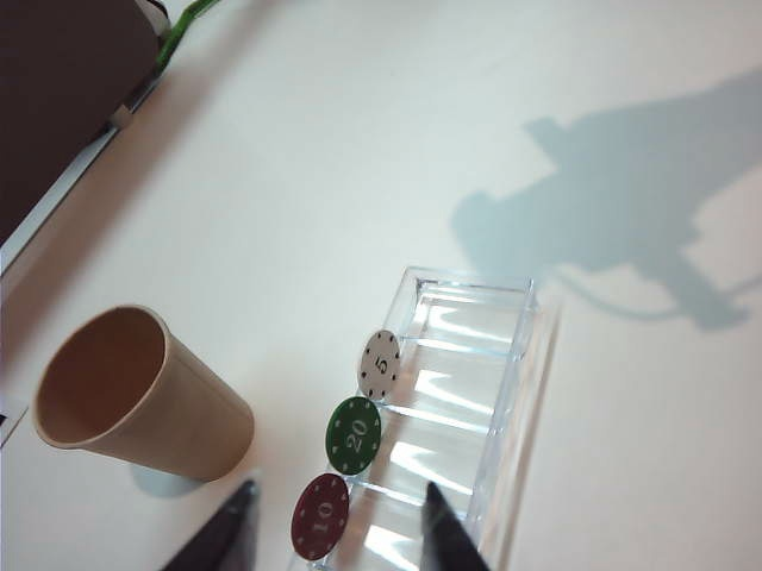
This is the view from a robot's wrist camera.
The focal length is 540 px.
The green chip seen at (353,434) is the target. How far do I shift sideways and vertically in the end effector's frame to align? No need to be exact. 1 cm left, 12 cm down.
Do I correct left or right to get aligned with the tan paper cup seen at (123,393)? Left.
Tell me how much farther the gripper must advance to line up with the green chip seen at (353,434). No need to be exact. Approximately 13 cm.
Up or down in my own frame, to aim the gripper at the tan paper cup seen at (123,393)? Down.
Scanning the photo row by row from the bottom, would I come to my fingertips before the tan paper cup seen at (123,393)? Yes.
